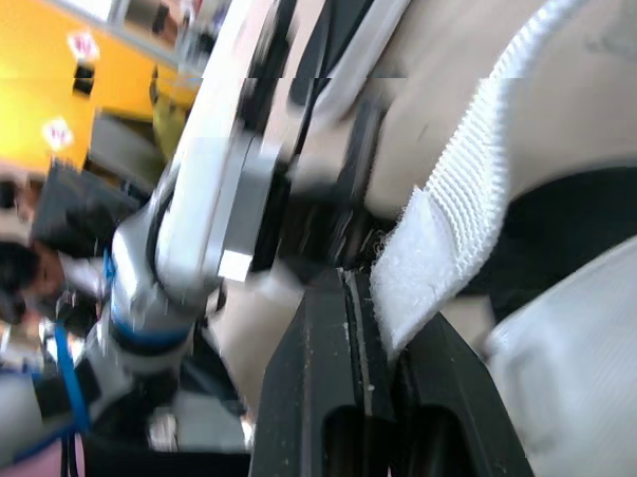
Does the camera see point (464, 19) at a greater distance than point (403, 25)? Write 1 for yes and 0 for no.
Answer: 0
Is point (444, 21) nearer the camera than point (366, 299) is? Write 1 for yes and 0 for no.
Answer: 0
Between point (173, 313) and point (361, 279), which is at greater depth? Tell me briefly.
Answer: Probably point (173, 313).
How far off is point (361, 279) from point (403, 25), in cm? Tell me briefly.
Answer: 29.5 centimetres or so.
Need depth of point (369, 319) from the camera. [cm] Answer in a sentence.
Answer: Point (369, 319) sits about 6.7 centimetres away.
